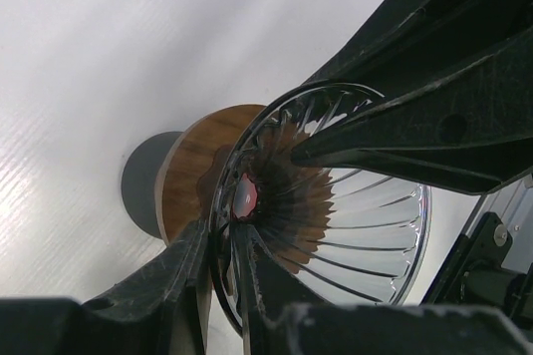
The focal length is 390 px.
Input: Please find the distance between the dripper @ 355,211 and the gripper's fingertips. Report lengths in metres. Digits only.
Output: 0.071
